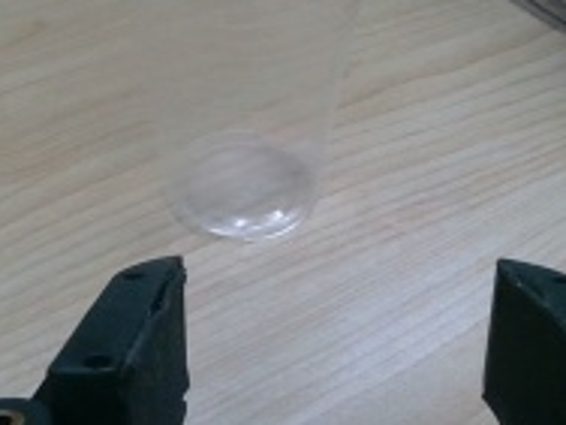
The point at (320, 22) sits 5.9 in from the camera.
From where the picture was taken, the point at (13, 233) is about 7.7 in away.
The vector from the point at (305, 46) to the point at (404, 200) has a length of 3.2 in.
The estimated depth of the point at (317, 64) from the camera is 6.2 in.
